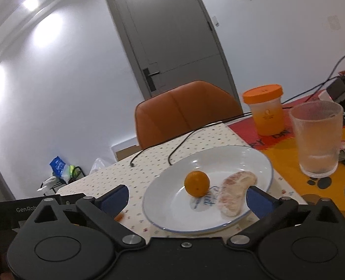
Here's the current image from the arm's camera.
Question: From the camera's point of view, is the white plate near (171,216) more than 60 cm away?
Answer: No.

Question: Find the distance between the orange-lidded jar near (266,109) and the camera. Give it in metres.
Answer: 0.368 m.

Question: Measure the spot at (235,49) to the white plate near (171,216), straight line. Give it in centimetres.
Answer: 147.5 cm.

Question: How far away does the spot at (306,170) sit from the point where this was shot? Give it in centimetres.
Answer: 22.5 cm.

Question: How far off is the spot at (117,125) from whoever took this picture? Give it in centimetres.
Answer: 180.4 cm.

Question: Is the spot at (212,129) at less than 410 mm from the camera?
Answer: No.

